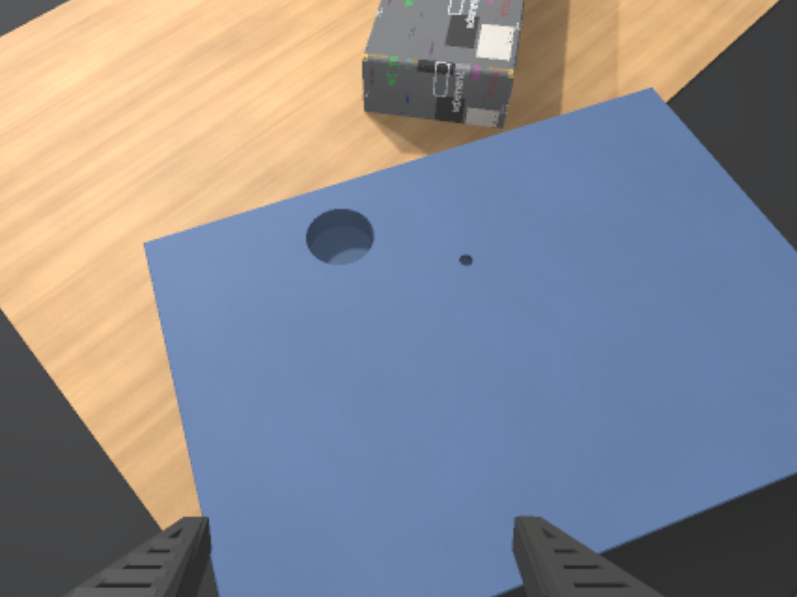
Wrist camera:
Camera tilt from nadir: 29°
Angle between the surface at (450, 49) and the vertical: 90°
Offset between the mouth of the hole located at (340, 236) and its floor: 1 centimetre
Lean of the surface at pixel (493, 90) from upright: 0°
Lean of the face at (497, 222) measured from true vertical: 90°
